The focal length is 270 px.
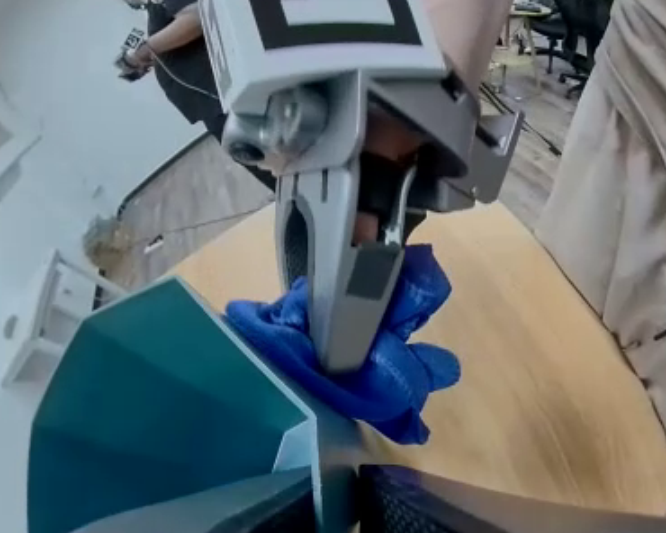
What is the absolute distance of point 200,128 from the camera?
341.2 centimetres

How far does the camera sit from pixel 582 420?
228 millimetres

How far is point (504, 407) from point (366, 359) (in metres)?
0.276

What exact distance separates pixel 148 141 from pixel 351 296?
4205 mm

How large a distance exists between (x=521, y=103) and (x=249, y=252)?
8.533ft

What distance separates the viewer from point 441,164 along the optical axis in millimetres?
118

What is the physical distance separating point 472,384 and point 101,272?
3.577m

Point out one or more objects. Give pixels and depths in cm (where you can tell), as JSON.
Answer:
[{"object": "bin", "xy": [150, 413]}, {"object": "cloth", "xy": [395, 366], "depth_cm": 12.9}, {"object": "person", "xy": [159, 15]}]

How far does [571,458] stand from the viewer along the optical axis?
0.207m

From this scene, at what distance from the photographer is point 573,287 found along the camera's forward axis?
0.334m

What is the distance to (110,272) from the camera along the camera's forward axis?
100.47 inches

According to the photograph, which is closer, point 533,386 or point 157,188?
point 533,386

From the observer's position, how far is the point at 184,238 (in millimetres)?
2271

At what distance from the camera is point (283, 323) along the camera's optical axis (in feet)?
0.436

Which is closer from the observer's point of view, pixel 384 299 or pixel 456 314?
pixel 384 299

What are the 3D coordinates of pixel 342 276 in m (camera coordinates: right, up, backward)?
(0.004, -0.004, -0.110)

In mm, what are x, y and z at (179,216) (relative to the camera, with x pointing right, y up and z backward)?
(-1479, 527, -2536)

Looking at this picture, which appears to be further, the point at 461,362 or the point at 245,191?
the point at 245,191
